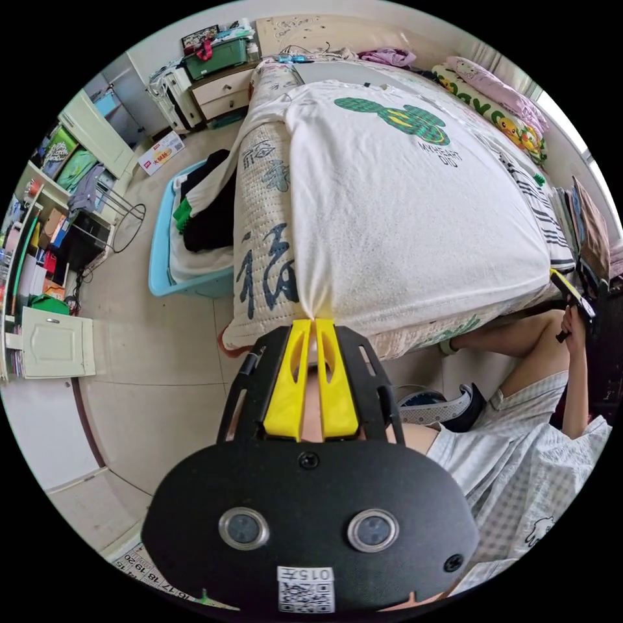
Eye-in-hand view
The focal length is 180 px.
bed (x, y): (263, 226)
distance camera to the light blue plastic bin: 55.0 centimetres
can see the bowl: N
